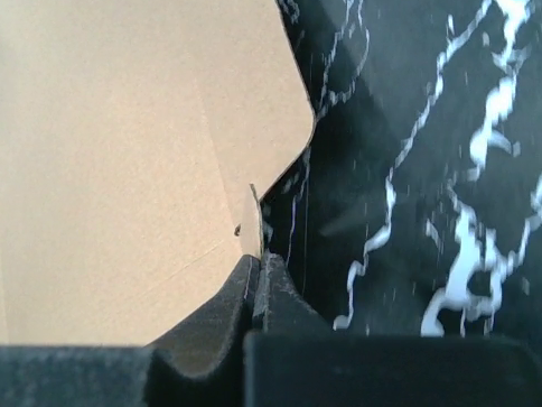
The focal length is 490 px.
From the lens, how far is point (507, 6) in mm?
164

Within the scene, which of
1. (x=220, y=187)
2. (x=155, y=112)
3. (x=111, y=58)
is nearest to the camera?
(x=220, y=187)

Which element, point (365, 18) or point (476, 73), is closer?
point (476, 73)

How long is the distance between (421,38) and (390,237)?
7.7 cm

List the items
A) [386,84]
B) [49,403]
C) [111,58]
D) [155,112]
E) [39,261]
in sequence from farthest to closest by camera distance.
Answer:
[39,261] → [111,58] → [155,112] → [386,84] → [49,403]

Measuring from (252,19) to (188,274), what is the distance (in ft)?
0.411

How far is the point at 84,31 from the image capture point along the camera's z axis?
323 millimetres

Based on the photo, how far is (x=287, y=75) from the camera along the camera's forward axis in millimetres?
198

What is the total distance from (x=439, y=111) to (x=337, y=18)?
0.063 meters

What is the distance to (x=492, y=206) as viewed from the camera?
16.6 centimetres

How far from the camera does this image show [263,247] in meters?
0.226

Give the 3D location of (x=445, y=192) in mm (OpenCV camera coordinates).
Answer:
(64, -4, 176)

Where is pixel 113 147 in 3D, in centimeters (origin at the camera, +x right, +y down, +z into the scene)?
(-9.4, -3.4, 29.5)

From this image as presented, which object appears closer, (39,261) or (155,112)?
(155,112)

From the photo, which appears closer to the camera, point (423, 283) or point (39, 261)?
point (423, 283)

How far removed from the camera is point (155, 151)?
0.268 metres

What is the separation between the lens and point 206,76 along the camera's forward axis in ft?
0.788

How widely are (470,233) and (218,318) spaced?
0.370ft

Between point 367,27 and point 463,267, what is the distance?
0.102m

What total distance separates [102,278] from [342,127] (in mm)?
176

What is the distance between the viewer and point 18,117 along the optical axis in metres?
0.379

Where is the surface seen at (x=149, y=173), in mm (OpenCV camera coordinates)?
(-67, -17, 271)

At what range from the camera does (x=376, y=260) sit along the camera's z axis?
193 millimetres
